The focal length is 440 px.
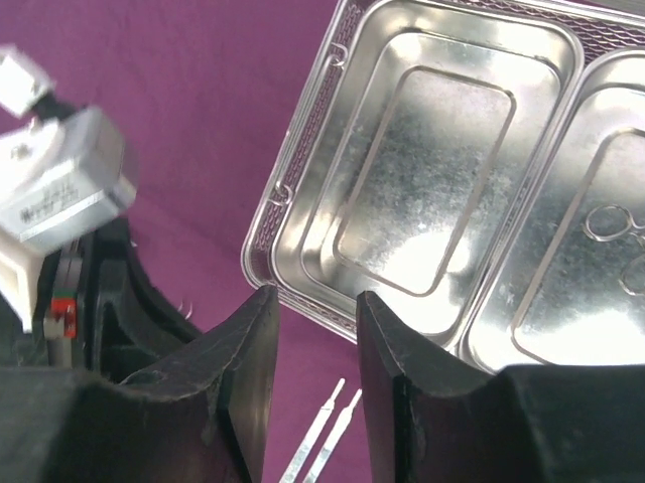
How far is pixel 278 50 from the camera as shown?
1.354 ft

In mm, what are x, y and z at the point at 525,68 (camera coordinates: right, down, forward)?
(152, -129, 324)

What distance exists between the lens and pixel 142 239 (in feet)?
1.518

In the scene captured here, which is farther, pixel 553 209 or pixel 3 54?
pixel 553 209

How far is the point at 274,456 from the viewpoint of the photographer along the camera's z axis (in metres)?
0.392

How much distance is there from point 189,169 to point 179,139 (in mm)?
35

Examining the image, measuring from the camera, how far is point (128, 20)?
487 millimetres

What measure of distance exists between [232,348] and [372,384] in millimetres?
32

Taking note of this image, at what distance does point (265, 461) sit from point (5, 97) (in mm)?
355

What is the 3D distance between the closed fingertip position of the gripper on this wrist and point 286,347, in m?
0.256

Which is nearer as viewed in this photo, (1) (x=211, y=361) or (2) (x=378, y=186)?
(1) (x=211, y=361)

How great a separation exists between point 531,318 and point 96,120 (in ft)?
0.993

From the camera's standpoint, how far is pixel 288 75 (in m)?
0.407

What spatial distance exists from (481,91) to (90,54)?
1.447 feet

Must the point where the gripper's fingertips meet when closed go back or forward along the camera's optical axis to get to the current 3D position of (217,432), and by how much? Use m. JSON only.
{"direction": "back", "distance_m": 0.086}

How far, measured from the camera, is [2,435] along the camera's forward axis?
31 mm

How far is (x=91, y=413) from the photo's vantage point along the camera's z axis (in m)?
0.035

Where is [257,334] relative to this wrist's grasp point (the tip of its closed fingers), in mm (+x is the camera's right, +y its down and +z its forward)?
(-13, 2, -48)

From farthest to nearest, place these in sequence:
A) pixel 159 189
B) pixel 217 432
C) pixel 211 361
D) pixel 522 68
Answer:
pixel 159 189 > pixel 522 68 > pixel 211 361 > pixel 217 432

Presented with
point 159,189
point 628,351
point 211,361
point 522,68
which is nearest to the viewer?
point 211,361

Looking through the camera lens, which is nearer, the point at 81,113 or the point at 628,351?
the point at 81,113

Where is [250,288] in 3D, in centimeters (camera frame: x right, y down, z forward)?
(-6.8, 4.4, 40.9)

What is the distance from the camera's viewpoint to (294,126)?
0.327m

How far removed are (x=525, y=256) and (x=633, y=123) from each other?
116 millimetres

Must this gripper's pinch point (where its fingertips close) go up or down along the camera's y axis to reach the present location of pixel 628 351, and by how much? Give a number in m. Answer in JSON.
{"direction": "down", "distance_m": 0.056}

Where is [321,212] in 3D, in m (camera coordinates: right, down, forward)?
(0.000, -0.025, 0.382)

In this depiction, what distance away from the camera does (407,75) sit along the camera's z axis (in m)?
0.359
